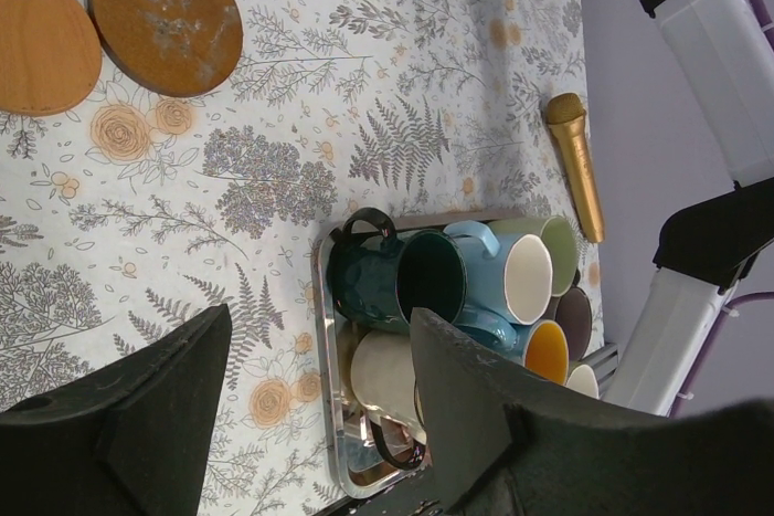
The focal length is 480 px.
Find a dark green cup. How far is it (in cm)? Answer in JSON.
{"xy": [395, 270], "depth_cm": 36.8}
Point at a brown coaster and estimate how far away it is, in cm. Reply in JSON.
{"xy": [11, 38], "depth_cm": 27.9}
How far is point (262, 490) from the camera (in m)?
0.390
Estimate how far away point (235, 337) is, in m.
0.376
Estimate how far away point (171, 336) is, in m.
0.114
